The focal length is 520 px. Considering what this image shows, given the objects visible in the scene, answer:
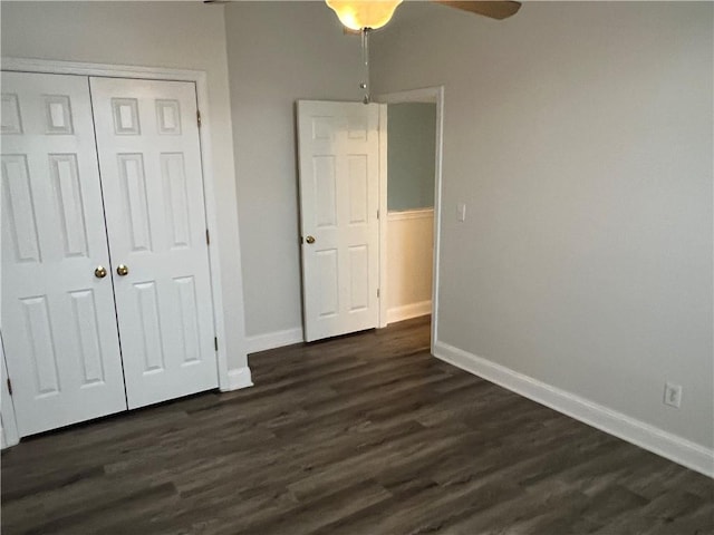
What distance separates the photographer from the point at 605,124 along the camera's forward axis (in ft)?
9.02

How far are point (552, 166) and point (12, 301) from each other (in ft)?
10.1

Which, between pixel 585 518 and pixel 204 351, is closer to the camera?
pixel 585 518

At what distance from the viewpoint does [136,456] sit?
2.79m

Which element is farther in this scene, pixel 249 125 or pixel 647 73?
pixel 249 125

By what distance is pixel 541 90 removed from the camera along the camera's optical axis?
3.05 m

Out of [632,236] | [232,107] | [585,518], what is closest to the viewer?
[585,518]

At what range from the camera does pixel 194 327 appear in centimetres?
336

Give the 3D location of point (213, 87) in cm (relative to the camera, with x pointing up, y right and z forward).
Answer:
(109, -87, 315)

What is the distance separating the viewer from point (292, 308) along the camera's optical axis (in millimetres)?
4383

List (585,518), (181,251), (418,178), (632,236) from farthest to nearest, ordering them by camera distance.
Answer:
(418,178), (181,251), (632,236), (585,518)

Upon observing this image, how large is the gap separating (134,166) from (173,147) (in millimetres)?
248

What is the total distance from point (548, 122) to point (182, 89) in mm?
2144

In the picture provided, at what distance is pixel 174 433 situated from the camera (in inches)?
119

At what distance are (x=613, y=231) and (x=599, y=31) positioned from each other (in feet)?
3.43

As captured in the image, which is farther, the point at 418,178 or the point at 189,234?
the point at 418,178

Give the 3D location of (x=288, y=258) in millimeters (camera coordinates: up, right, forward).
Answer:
(78, -562, 4266)

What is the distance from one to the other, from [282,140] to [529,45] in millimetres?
1903

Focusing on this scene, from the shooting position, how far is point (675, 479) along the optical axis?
2516mm

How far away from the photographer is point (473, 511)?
2.31 meters

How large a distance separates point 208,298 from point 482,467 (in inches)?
76.3

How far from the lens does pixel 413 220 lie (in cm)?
495

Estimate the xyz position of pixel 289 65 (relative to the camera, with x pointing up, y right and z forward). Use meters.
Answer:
(1.56, -0.52, 4.00)
